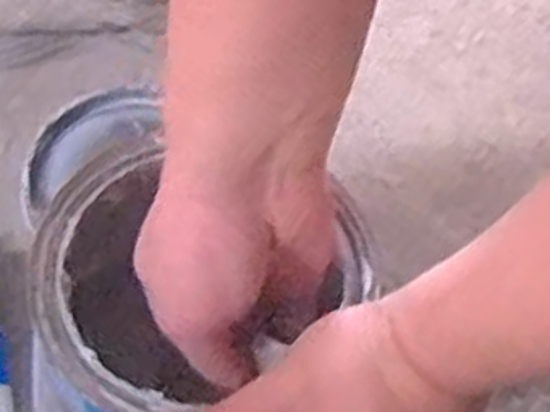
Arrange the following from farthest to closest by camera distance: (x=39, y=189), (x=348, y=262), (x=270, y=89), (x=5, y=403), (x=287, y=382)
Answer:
(x=39, y=189), (x=5, y=403), (x=348, y=262), (x=287, y=382), (x=270, y=89)

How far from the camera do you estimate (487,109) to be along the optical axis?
69.8 cm

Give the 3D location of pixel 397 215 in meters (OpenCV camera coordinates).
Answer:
(0.078, 0.006, 0.647)

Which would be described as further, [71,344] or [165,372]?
[165,372]

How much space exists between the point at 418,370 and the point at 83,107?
35.8cm

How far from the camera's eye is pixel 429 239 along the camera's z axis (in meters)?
0.648

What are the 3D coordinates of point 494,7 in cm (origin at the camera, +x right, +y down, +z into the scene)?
(16.3, -14.8, 74.6)

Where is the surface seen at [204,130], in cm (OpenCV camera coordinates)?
(-2.6, -2.9, 37.3)

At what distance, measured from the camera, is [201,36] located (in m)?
0.360

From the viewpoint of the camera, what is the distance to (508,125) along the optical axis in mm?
692

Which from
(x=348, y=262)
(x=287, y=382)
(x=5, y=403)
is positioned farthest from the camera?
(x=5, y=403)

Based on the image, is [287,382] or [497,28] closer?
[287,382]

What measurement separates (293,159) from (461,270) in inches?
3.03

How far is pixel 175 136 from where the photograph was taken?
0.384 meters

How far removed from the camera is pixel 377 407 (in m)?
0.389

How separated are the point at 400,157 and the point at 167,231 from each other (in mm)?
302

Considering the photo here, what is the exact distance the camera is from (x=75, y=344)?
0.427m

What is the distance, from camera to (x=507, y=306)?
1.061 ft

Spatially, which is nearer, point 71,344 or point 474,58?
point 71,344

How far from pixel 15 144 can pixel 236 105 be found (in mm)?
338

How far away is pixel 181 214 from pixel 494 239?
0.121 metres

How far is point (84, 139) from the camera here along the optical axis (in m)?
0.661
